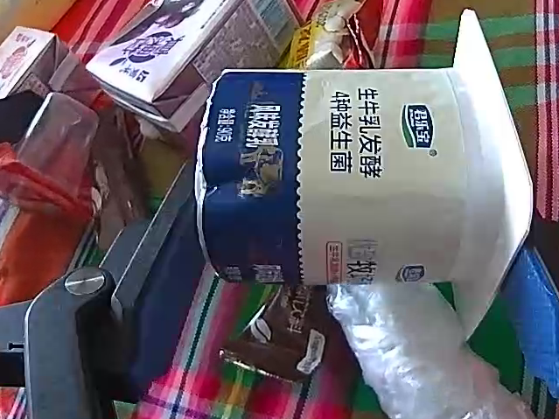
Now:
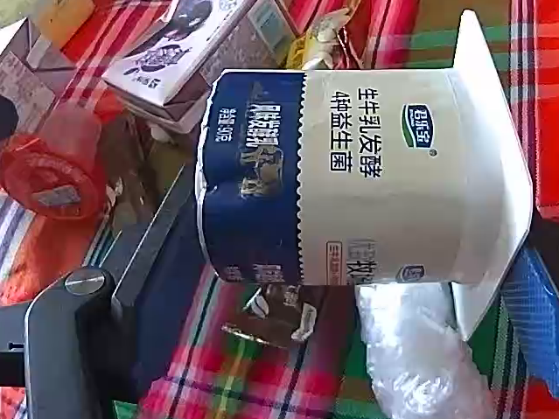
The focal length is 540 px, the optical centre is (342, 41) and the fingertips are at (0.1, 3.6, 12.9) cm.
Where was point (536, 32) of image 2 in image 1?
out of view
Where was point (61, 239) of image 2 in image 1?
[45, 242]
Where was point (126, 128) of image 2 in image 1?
[113, 122]
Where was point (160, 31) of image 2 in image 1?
[151, 16]
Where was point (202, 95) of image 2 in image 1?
[195, 90]
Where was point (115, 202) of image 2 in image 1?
[101, 204]
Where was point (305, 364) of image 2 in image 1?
[311, 395]
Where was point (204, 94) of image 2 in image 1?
[197, 89]
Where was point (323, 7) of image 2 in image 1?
out of view
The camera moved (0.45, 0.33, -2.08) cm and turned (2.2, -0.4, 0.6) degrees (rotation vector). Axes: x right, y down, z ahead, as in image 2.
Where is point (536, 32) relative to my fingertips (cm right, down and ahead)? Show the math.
In image 1: out of view, so can't triangulate
Depth ≈ 20.7 cm
Right of the camera ≈ 7.8 cm
Down from the camera ≈ -0.4 cm
Offset = (right, down, depth) - fingertips = (7.8, -0.4, 20.7) - (0.1, 3.6, 12.9) = (7.7, -4.0, 7.8) cm
If I closed now, would that point be between the fingertips? no
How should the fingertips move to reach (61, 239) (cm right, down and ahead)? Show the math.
In image 1: (45, 242)
Lens distortion: too large to triangulate
Depth ≈ 19.8 cm
Right of the camera ≈ -12.0 cm
Down from the camera ≈ 8.5 cm
Offset = (right, down, depth) - fingertips = (-12.0, 8.5, 19.8) - (0.1, 3.6, 12.9) = (-12.1, 4.9, 6.9) cm
If I closed now, would that point be between the fingertips? no
